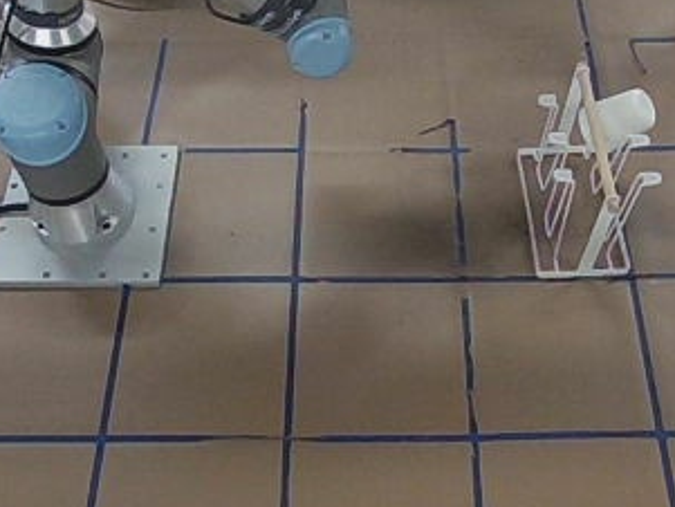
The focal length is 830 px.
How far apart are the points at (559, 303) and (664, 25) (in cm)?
60.7
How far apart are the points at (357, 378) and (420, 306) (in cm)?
14.1
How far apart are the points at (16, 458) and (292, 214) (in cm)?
50.6
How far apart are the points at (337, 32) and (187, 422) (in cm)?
52.0
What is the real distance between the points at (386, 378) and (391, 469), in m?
0.130
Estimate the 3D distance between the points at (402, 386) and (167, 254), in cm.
39.5
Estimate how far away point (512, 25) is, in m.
1.437
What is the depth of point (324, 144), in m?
1.305
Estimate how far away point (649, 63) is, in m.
1.387
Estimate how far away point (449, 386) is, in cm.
109.5
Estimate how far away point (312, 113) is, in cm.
134.0
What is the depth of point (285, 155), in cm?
129.7
